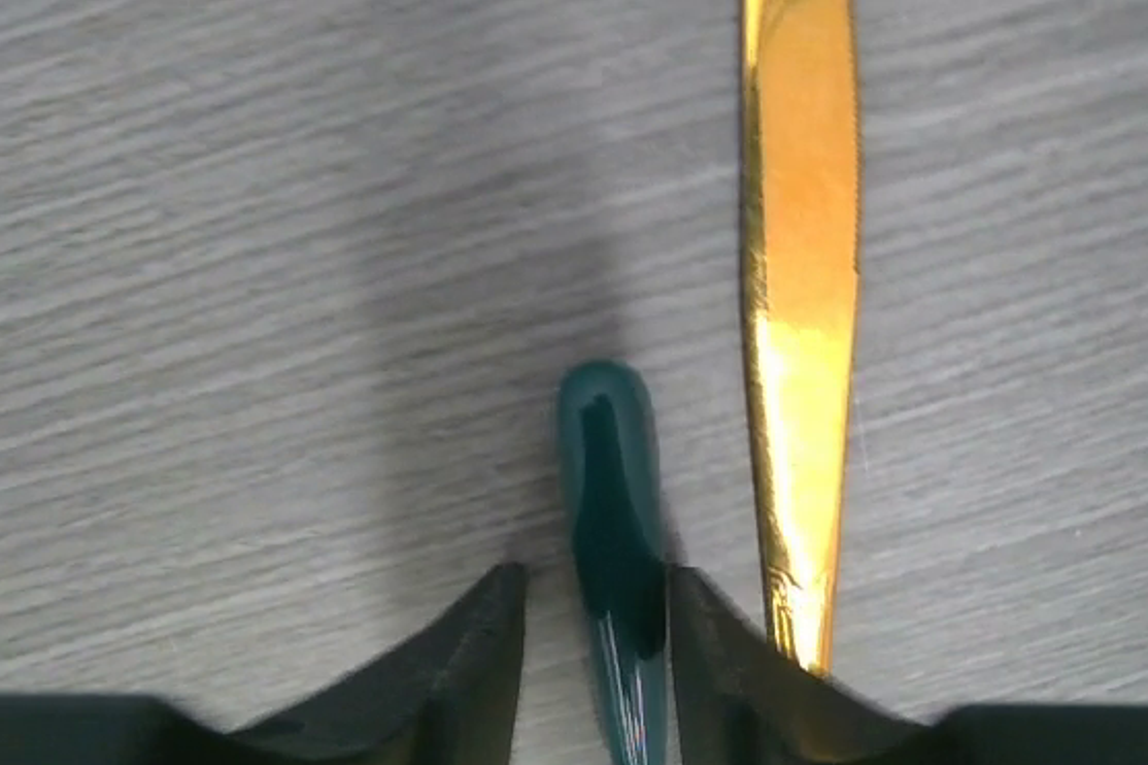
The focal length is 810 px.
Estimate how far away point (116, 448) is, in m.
0.139
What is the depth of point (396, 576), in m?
0.150
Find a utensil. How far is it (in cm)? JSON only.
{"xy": [800, 79], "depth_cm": 12.6}
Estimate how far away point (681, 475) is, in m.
0.147
